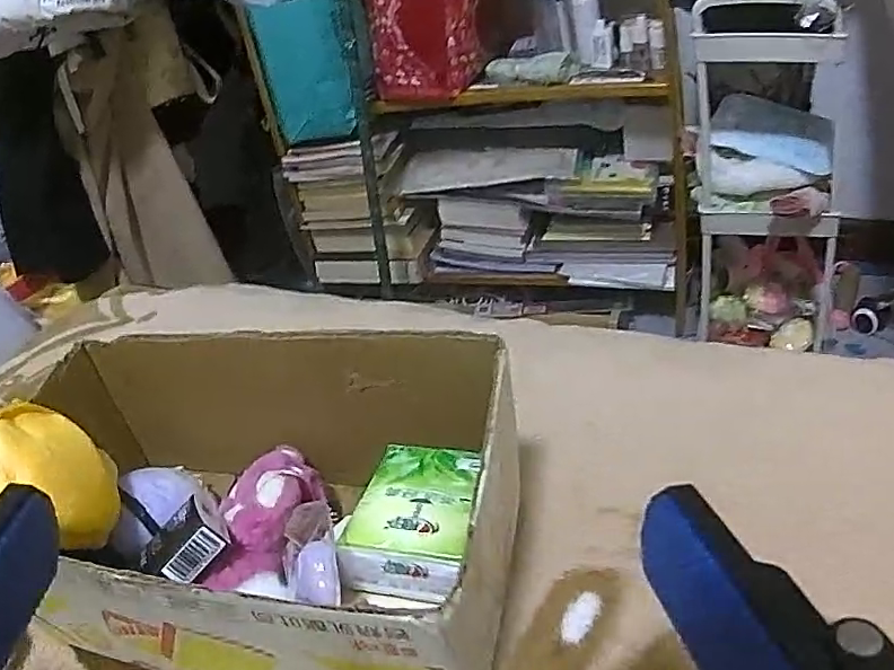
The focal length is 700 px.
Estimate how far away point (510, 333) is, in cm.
50.5
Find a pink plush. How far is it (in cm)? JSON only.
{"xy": [281, 481], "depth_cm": 32.8}
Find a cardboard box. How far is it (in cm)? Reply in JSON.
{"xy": [206, 405], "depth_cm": 38.6}
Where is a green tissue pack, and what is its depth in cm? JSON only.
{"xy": [400, 541], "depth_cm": 24.8}
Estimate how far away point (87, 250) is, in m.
1.230
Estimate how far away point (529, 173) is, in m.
1.084
